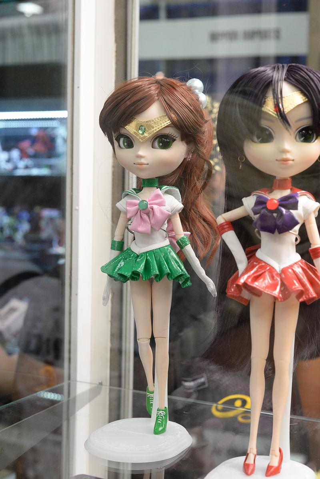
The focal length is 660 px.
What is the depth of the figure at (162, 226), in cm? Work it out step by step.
Endpoints: (158, 77), (162, 433)
True size ≈ 31.8 cm
Size in the image = √((162 − 158)² + (433 − 77)²) = 356 px
Depth = focal length × true size ÷ size in the image = 660 × 31.8 ÷ 356 = 59.0 cm
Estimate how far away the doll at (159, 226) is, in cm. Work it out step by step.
Endpoints: (157, 77), (162, 434)
True size ≈ 31.8 cm
Size in the image = √((162 − 157)² + (434 − 77)²) = 357 px
Depth = focal length × true size ÷ size in the image = 660 × 31.8 ÷ 357 = 58.8 cm
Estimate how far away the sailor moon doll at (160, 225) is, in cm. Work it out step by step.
Endpoints: (156, 77), (160, 434)
True size ≈ 31.8 cm
Size in the image = √((160 − 156)² + (434 − 77)²) = 357 px
Depth = focal length × true size ÷ size in the image = 660 × 31.8 ÷ 357 = 58.8 cm
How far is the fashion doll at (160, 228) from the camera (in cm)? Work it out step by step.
Endpoints: (154, 77), (160, 434)
True size ≈ 31.9 cm
Size in the image = √((160 − 154)² + (434 − 77)²) = 357 px
Depth = focal length × true size ÷ size in the image = 660 × 31.9 ÷ 357 = 59.0 cm
